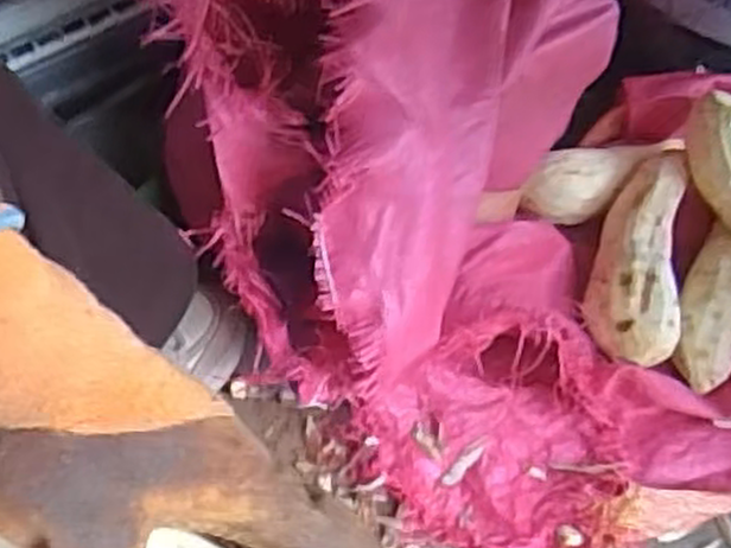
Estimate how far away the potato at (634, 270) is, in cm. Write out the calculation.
Edge pixels: (657, 150), (648, 368)
Real size: about 19.8 cm
Size in pixels = sqrt((657 - 648)^2 + (368 - 150)^2) = 218 px
Focal length: about 930 px
Distance from the camera = focal length * real size / size in pixels = 930 * 19.8 / 218 = 84.5 cm
